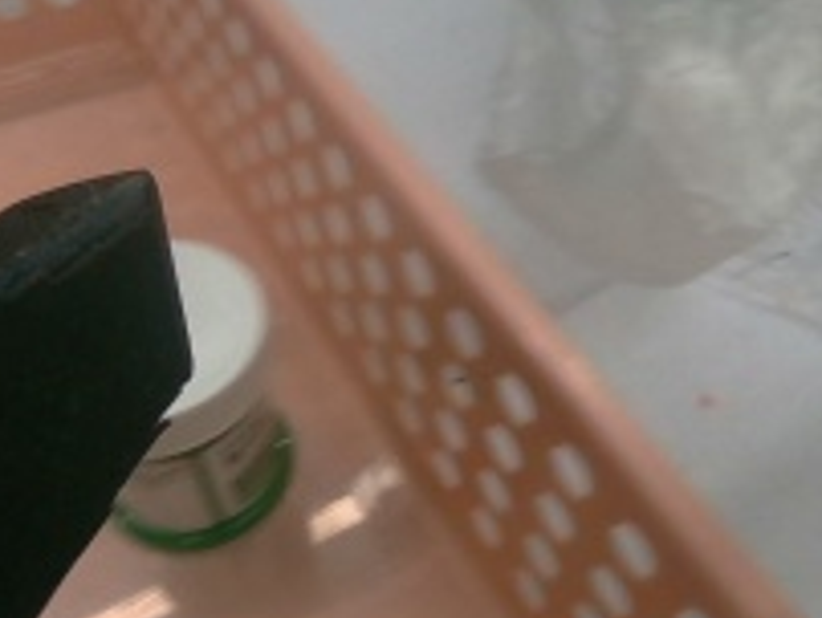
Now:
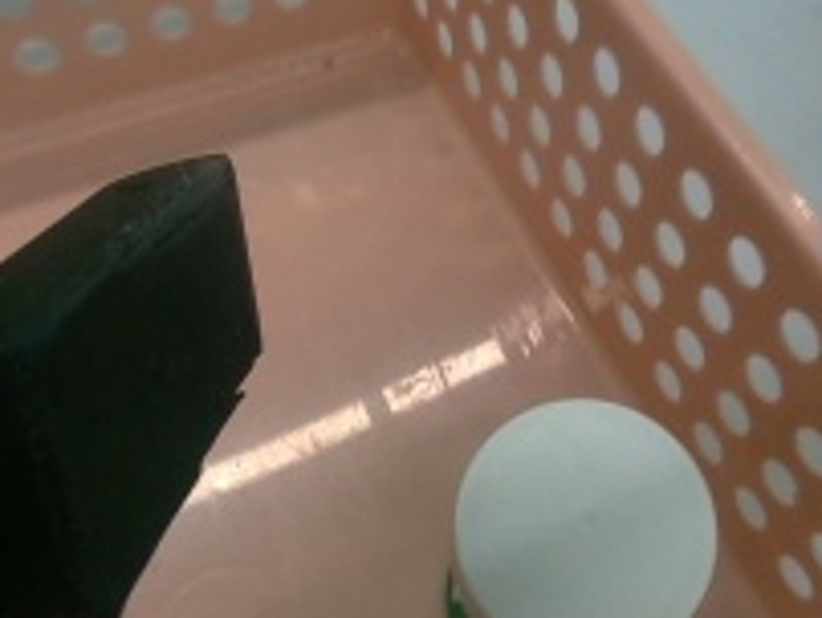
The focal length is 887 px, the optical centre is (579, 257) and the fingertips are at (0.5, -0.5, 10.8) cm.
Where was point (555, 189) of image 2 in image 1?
[239, 158]
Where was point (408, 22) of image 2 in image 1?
[127, 31]
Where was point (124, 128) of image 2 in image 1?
out of view
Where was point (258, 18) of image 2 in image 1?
out of view
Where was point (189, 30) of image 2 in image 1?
out of view
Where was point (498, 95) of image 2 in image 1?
[197, 90]
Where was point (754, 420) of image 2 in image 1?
[386, 323]
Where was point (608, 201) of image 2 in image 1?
[276, 169]
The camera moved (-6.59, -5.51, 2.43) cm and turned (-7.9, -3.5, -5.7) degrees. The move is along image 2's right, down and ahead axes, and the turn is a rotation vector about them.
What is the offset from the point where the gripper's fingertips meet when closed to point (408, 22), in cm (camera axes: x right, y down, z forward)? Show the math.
Same point in image 1: (127, 31)
Lens distortion: small
With the camera's turn undone = (127, 31) rotated by (7.9, 3.5, 5.7) degrees = (204, -139)
Shift in x = 204 - 408 = -204 px
Pixels from centre = 204 - 579 = -375 px
Depth = (focal length · move right - pixels from centre · move ahead) / shift = (887 · (-6.59) - (-375) · 2.43) / (-204) = (-5845.33 - (-911.25)) / (-204) = -4934.08 / (-204) = 24.2 cm
Right of the camera = (x - centre x) · depth / focal length = (408 - 579) · 24.2 / 887 = -4.7 cm
Down from the camera = (y - centre y) · depth / focal length = (22 - 257) · 24.2 / 887 = -6.4 cm
Offset = (right, down, depth) - fingertips = (-4.7, -6.4, 24.2) - (0.5, -0.5, 10.8) = (-5.2, -5.9, 13.4) cm
Between the fingers? no
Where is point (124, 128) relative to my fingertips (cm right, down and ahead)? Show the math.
Same point in image 1: out of view, so can't triangulate
Depth ≈ 21.8 cm
Right of the camera = (x - centre x) · depth / focal length = (124 - 579) · 21.8 / 887 = -11.2 cm
Down from the camera = (y - centre y) · depth / focal length = (128 - 257) · 21.8 / 887 = -3.2 cm
Offset = (right, down, depth) - fingertips = (-11.2, -3.2, 21.8) - (0.5, -0.5, 10.8) = (-11.7, -2.7, 11.0) cm
Between the fingers? no
